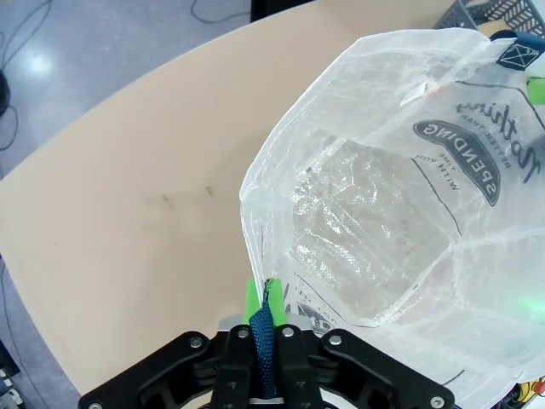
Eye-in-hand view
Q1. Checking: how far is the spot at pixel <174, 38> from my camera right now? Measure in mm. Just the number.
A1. 1285

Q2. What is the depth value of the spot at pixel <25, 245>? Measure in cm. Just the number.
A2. 37.3

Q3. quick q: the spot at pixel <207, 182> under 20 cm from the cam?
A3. No

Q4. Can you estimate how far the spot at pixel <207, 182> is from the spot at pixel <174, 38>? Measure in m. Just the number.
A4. 1.249

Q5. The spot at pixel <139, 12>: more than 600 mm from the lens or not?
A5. Yes

